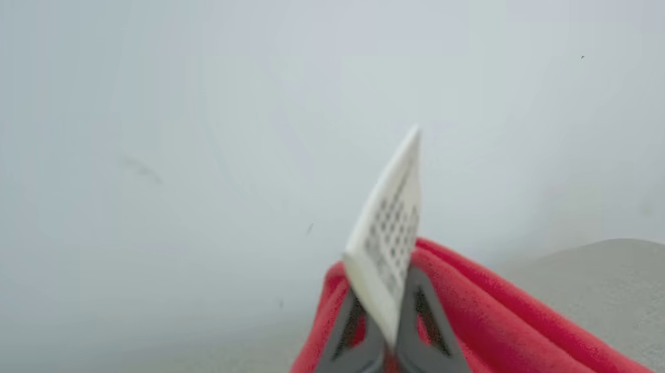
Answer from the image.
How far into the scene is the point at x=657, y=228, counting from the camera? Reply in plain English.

It's 92.9 centimeters away.

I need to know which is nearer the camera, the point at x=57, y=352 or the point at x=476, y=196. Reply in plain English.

the point at x=57, y=352

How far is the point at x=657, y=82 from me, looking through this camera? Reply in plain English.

The camera is 73.7 centimeters from the point at x=657, y=82.

